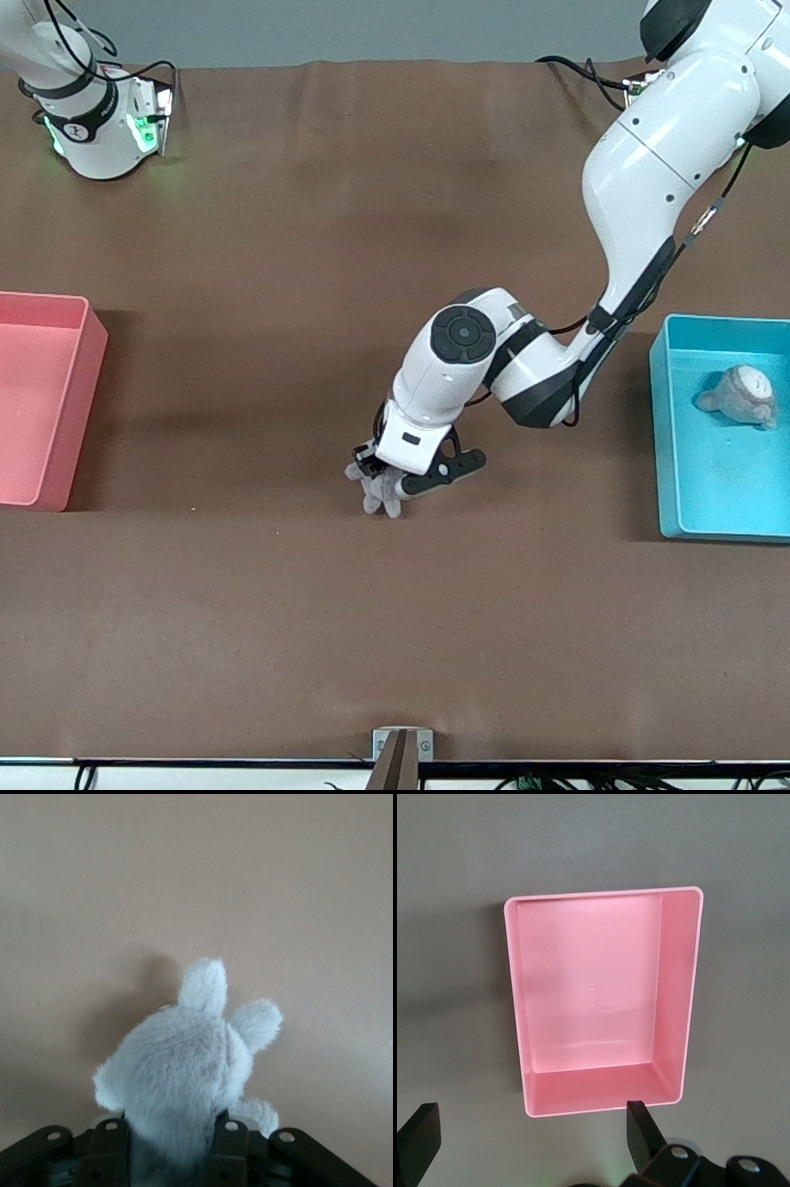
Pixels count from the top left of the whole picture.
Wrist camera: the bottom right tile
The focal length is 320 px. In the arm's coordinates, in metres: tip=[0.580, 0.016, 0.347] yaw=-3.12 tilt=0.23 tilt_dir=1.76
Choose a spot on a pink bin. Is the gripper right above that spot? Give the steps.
Pink bin: at (598, 1000)
Spot straight below the gripper: (535, 955)
Gap right in the image: about 0.099 m
Gap up in the image: about -0.077 m
Image right, in the arm's axes = (cos(yaw), sin(yaw)) = (cos(-3.12), sin(-3.12)) = (-1.000, -0.022)
Image up, in the arm's axes = (-sin(yaw), cos(yaw)) = (0.022, -1.000)
Move = gap right * image right + gap up * image up = 0.099 * (-1.000, -0.022) + (-0.077) * (0.022, -1.000) = (-0.101, 0.075) m
New position = tip + move = (0.580, 0.016) + (-0.101, 0.075) = (0.479, 0.091) m
Length of the move = sqrt((-0.101)^2 + 0.075^2) = 0.126 m
Lined up (within 0.02 m)? 0.126 >= 0.02, so no
